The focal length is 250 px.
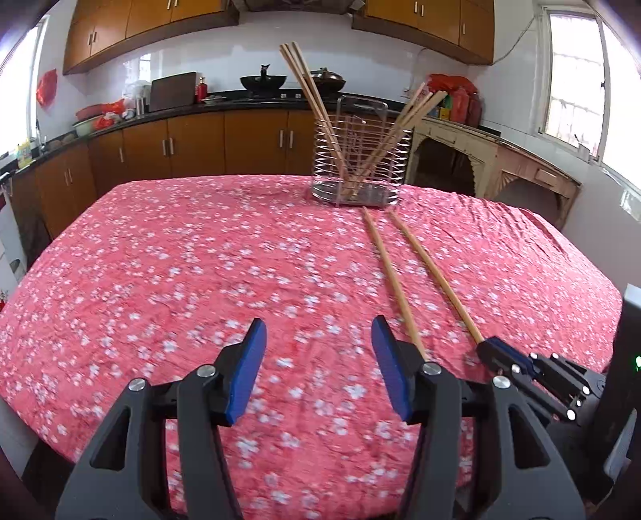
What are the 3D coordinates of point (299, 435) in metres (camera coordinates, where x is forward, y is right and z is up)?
(0.118, -0.012, -0.103)

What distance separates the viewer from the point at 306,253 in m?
0.265

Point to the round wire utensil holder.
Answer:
(361, 160)

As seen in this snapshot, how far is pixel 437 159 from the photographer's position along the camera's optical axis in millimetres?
1407

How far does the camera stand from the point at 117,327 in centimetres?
15.3

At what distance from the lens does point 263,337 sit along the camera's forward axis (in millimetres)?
115

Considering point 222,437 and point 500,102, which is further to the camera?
point 500,102

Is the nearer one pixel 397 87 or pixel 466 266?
pixel 466 266

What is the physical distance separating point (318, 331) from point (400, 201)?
31.1 cm

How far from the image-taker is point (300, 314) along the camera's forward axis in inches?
7.73

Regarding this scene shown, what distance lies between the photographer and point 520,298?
233 millimetres

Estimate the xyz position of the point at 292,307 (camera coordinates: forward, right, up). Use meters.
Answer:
(0.201, -0.023, -0.040)

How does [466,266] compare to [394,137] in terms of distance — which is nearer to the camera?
[466,266]

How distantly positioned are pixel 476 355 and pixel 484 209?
0.433 metres

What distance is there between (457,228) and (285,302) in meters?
0.316

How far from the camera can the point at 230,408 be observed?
6.2 centimetres

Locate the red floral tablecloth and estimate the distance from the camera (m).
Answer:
(200, 272), 0.223 m

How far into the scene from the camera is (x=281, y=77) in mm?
1237

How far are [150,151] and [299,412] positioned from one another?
1.707 m
